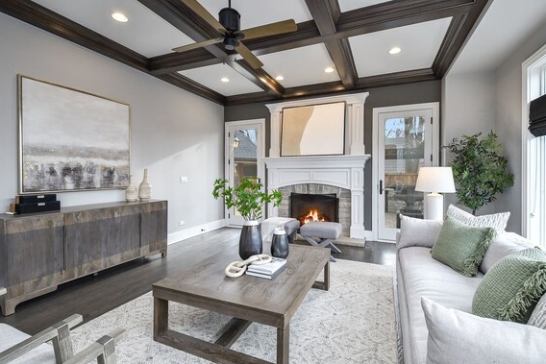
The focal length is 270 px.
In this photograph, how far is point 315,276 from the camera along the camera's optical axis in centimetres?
203

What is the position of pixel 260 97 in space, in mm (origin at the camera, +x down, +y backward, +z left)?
(-1751, -5459, 245)

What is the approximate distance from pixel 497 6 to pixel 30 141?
183 inches

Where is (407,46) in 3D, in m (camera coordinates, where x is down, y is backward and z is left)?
(-1.77, -3.39, -1.75)

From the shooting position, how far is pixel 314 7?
2.41 metres

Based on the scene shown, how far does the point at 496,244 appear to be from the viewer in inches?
72.9

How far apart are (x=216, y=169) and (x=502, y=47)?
16.3 feet

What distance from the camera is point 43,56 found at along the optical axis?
9.47 feet

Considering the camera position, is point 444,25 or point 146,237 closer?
point 444,25

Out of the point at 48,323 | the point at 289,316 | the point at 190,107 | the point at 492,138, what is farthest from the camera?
the point at 190,107

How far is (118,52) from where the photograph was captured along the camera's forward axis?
3517 millimetres

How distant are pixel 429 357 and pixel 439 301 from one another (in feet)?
2.72

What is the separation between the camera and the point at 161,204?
3873mm

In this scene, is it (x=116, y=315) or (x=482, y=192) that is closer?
(x=116, y=315)

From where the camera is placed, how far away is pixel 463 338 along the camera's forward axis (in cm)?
82

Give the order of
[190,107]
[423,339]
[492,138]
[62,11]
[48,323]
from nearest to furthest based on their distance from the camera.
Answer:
[423,339] < [48,323] < [62,11] < [492,138] < [190,107]

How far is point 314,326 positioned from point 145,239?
2545 millimetres

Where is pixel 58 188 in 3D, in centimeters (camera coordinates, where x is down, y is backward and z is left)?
(7, -308, 243)

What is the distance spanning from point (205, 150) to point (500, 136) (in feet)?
15.8

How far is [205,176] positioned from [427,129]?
4167 mm

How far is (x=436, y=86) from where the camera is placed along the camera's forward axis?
4259 millimetres

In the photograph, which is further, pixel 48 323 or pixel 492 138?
pixel 492 138

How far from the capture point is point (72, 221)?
9.13 ft
